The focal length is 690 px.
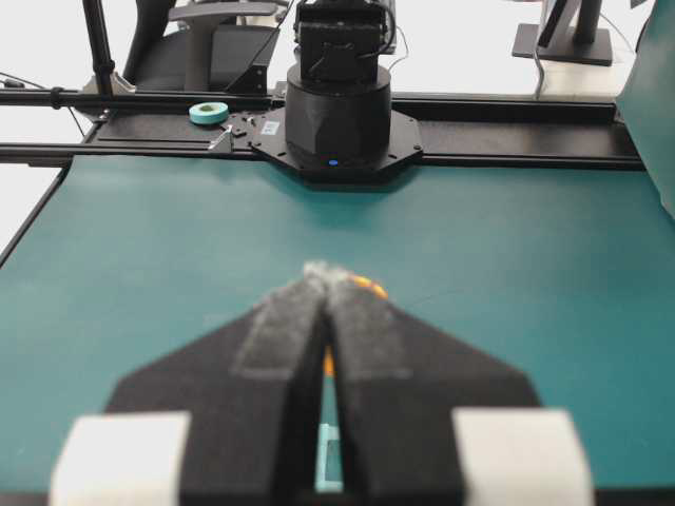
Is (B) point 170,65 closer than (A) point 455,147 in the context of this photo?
No

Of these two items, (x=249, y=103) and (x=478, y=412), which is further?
(x=249, y=103)

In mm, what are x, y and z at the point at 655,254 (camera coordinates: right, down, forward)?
(250, -6, 532)

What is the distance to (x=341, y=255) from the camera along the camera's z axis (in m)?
0.532

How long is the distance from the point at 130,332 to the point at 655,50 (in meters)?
0.502

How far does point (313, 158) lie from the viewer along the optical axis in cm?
62.1

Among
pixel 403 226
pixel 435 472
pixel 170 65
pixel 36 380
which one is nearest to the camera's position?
pixel 435 472

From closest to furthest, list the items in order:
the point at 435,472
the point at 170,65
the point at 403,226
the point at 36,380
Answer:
the point at 435,472
the point at 36,380
the point at 403,226
the point at 170,65

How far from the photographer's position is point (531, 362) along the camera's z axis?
427mm

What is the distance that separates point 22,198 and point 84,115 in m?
0.167

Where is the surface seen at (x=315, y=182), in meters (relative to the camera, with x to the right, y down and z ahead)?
(-0.016, -0.072, 0.614)

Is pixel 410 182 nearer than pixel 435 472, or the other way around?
pixel 435 472

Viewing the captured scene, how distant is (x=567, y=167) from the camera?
0.661 meters

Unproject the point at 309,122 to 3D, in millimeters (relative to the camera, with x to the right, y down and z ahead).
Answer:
(-21, -124, 607)

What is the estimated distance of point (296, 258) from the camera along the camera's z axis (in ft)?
1.736

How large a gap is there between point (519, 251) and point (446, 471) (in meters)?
0.477

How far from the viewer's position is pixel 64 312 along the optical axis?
47.0 cm

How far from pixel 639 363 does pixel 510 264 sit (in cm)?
12.4

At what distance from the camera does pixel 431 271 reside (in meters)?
0.510

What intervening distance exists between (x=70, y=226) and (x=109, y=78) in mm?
253

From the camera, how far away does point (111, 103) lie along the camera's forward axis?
2.433ft

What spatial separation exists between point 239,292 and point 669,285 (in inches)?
12.25

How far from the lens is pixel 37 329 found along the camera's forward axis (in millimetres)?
456
